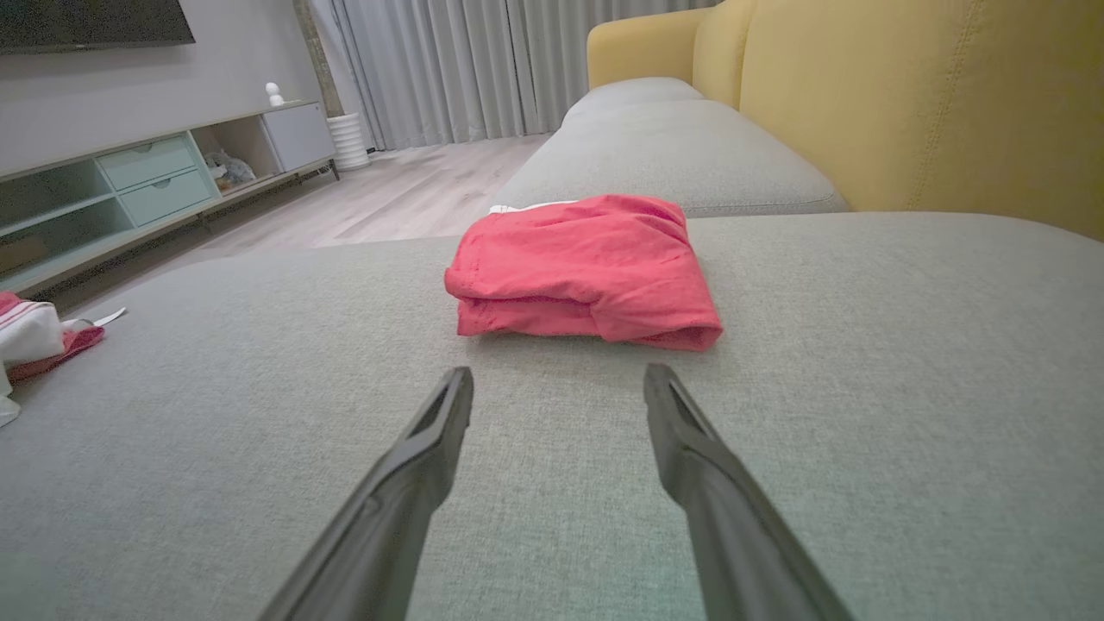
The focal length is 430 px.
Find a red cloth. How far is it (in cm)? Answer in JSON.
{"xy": [573, 268], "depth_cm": 24.4}
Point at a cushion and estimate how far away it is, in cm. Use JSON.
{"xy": [680, 152], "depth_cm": 73.5}
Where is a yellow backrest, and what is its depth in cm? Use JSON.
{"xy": [933, 96], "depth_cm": 46.3}
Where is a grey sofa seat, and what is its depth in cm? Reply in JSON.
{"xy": [894, 385], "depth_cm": 20.4}
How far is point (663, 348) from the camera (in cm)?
24.3
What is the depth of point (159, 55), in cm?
201.5
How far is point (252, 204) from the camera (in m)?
2.568
